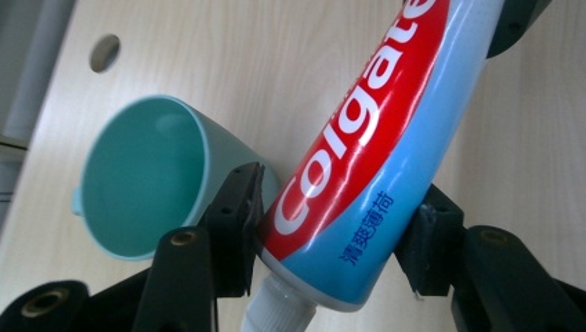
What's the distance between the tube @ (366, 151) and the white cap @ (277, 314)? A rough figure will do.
2 inches

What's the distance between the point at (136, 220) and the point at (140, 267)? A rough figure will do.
4 inches

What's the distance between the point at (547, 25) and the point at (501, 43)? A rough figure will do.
6 inches

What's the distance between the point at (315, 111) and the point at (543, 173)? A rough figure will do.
6 inches

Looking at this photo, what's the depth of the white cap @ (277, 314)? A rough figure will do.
3 inches

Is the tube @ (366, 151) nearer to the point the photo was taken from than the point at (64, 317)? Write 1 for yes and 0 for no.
0

